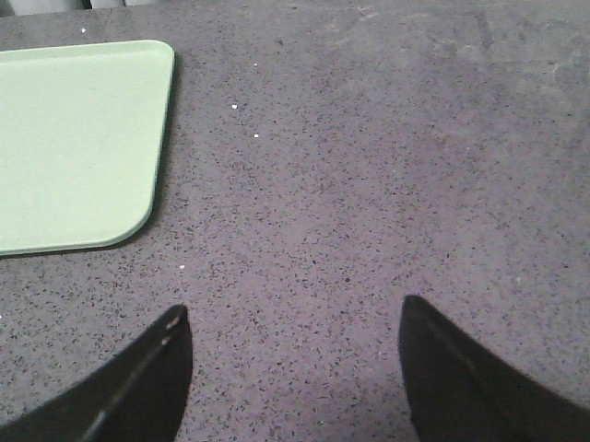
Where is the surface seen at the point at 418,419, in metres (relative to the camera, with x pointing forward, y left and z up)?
(0.102, -0.028, -0.047)

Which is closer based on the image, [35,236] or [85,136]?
[35,236]

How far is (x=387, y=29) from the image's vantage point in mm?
504

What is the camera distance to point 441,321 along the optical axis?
0.098m

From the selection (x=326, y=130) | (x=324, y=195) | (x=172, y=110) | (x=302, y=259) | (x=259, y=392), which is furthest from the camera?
(x=172, y=110)

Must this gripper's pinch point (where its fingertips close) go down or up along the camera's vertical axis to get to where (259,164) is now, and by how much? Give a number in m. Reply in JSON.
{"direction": "up", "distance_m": 0.071}

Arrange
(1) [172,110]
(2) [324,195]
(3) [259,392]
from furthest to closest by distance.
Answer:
(1) [172,110] > (2) [324,195] > (3) [259,392]

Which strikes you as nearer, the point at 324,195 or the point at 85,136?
the point at 324,195

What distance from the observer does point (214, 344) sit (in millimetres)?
288

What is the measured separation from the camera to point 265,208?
354mm

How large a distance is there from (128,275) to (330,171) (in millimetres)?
175

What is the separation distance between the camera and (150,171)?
0.366 meters

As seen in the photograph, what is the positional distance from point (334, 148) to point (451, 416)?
1.054 feet

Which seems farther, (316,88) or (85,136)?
(316,88)

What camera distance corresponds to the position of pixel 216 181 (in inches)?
14.74

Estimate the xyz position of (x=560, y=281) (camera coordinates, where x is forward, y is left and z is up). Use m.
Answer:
(0.303, -0.177, -0.047)

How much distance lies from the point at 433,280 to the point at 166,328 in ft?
0.802

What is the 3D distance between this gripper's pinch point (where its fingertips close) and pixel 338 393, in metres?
0.168

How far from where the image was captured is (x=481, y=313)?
0.957 ft

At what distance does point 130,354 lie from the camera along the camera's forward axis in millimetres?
88

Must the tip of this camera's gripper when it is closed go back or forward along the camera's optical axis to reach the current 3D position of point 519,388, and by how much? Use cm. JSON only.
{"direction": "back", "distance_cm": 4.3}

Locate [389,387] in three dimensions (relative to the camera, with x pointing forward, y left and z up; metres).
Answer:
(0.266, -0.057, -0.103)

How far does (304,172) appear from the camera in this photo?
0.376 m

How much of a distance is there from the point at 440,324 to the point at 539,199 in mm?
296

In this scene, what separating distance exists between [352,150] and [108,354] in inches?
9.52

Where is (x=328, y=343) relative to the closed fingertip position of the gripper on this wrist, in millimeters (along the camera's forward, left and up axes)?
(168, -20, -51)

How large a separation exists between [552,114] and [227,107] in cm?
29.4
